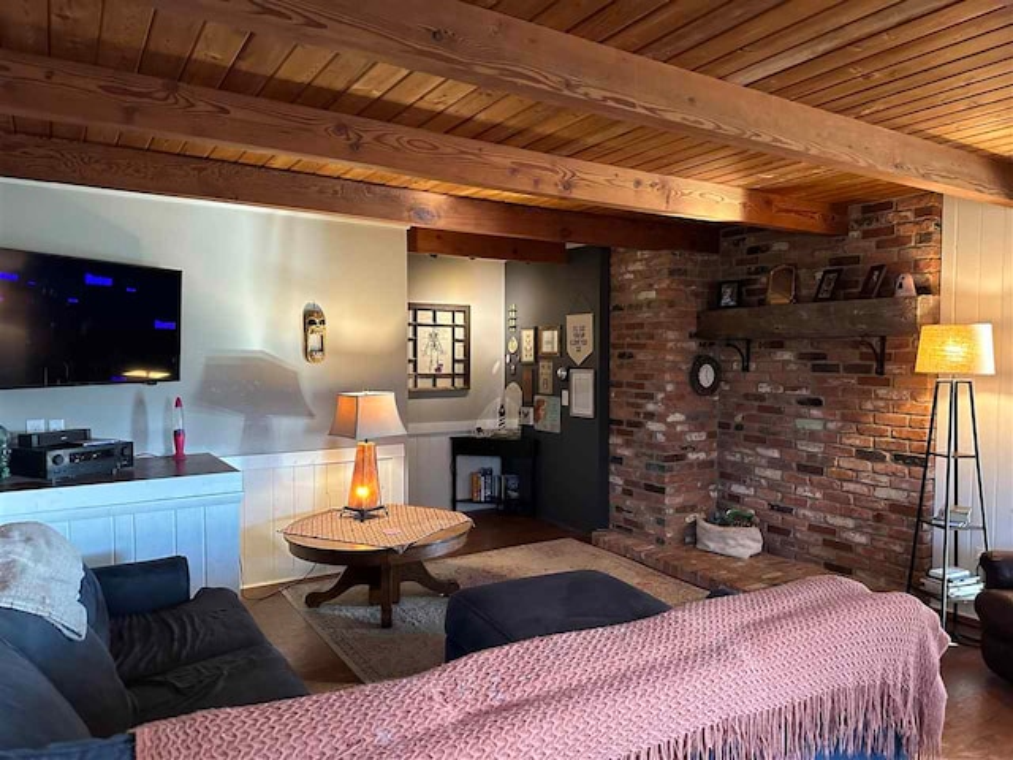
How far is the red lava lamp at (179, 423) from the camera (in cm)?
386.1
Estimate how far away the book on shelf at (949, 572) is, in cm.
360.1
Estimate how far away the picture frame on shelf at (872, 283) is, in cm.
410.9
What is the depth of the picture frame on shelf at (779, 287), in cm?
464.1
